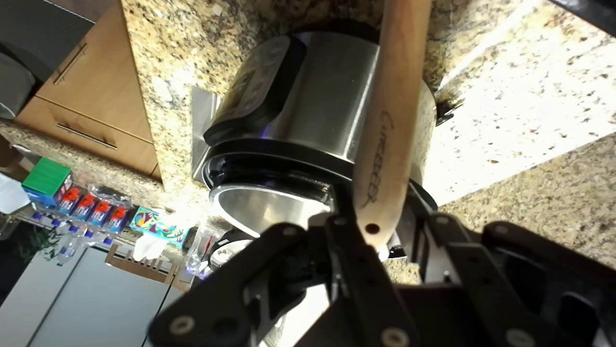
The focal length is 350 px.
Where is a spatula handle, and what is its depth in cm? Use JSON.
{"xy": [392, 111], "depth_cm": 14.7}
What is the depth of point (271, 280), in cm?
11.2
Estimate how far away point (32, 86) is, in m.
2.725
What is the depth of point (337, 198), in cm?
14.8
